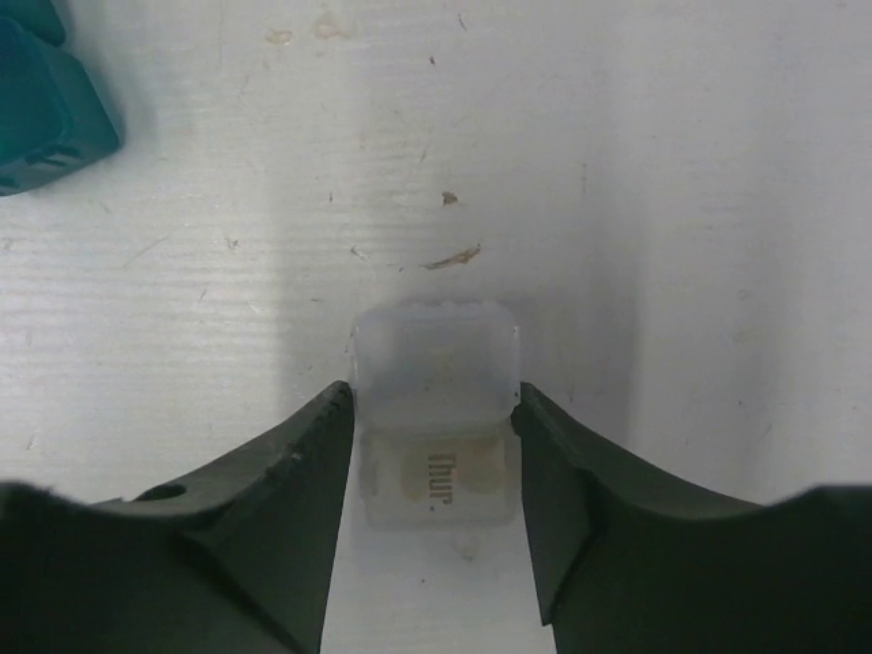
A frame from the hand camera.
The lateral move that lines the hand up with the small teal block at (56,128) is 8.6 cm to the left.
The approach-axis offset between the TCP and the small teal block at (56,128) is 3.0 cm.
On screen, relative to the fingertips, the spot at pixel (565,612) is lower.
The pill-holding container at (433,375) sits 1.9 cm from the gripper's fingertips.
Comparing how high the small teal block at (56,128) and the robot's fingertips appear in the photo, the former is higher.
